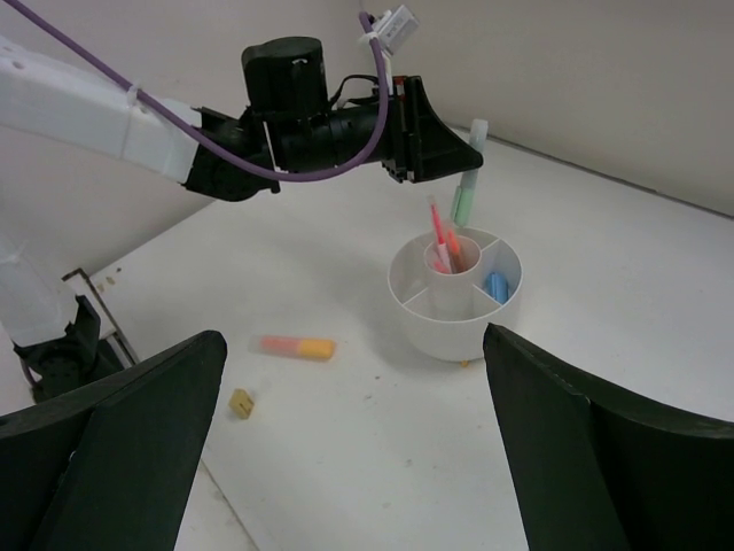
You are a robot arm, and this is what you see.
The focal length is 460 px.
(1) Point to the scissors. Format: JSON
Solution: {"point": null}
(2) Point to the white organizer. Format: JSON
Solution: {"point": [453, 327]}
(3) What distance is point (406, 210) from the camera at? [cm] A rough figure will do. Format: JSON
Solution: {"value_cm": 75}
